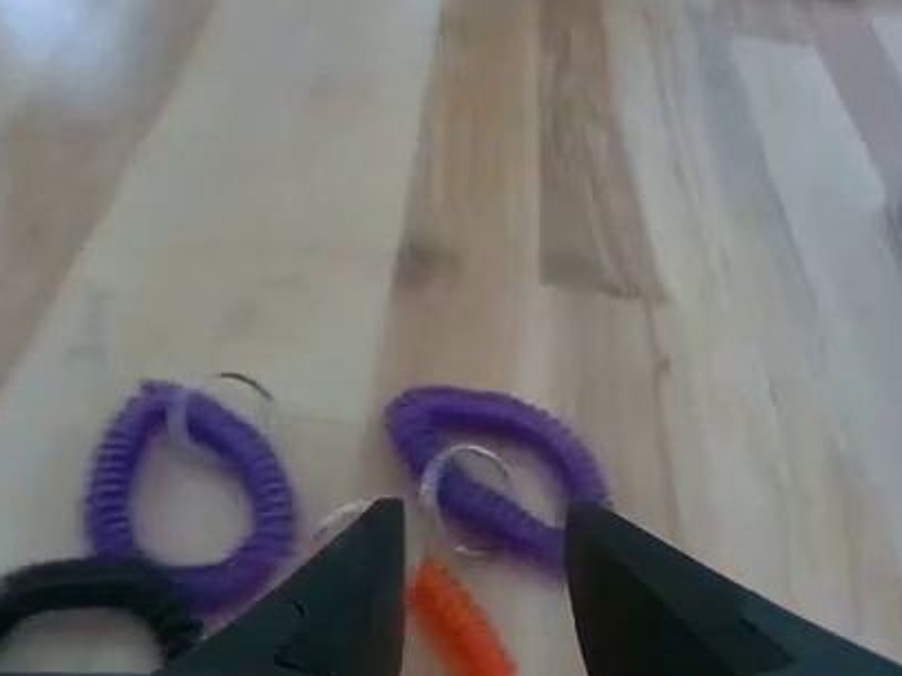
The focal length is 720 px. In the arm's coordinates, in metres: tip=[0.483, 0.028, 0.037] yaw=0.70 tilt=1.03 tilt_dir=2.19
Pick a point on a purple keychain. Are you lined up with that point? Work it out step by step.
Purple keychain: pixel (438, 409)
Where the gripper would land if lowered straight down: (437, 633)
Gap right in the picture ≈ 0.000 m
Gap up in the picture ≈ 0.053 m
Picture right, in the arm's axes = (cos(yaw), sin(yaw)) = (cos(0.70), sin(0.70)) = (0.765, 0.644)
Picture up, in the arm's axes = (-sin(yaw), cos(yaw)) = (-0.644, 0.765)
Move = gap right × picture right + gap up × picture up = 0.000 × (0.765, 0.644) + 0.053 × (-0.644, 0.765) = (-0.034, 0.041) m
Target = tip + move = (0.483, 0.028) + (-0.034, 0.041) = (0.449, 0.069) m
Distance to move = √((-0.034)² + 0.041²) = 0.053 m
Lined up (within 0.02 m)? 0.053 ≥ 0.02, so no
